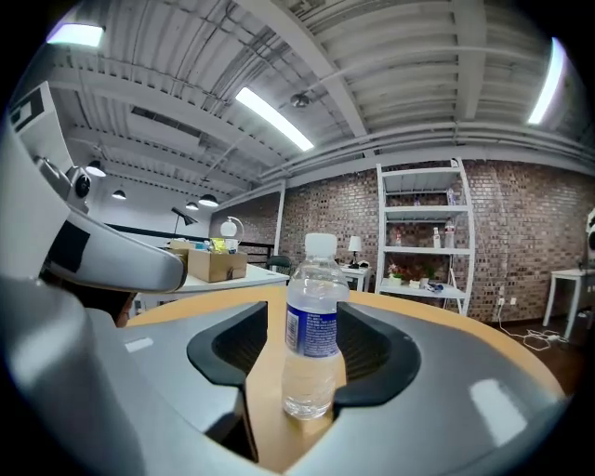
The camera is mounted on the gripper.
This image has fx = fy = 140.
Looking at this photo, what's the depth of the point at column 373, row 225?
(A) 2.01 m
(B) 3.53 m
(A)
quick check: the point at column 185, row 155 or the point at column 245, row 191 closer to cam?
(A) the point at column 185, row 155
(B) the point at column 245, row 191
(A)
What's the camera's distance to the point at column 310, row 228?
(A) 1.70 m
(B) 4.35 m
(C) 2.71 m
(C)
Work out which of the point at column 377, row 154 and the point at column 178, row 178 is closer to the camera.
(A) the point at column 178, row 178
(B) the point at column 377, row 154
(B)
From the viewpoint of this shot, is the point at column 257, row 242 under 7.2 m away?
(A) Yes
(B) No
(A)
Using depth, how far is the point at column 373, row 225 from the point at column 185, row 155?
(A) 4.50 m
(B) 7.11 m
(A)
